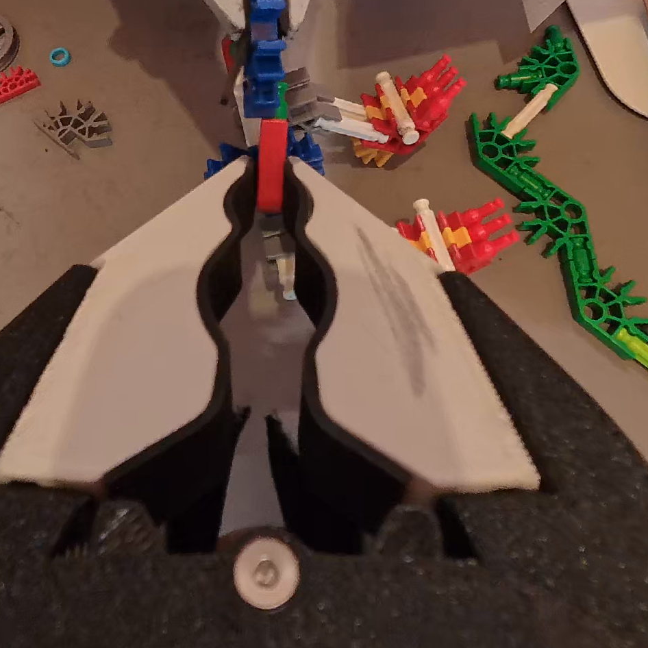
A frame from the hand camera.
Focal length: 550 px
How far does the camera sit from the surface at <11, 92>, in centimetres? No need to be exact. 23 centimetres
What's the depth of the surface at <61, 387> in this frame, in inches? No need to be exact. 3 inches
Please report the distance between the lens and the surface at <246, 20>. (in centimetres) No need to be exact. 11 centimetres
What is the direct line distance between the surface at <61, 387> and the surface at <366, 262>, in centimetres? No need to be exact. 5 centimetres
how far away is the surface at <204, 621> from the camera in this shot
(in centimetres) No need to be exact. 5 centimetres
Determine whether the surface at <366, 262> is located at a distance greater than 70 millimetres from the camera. Yes
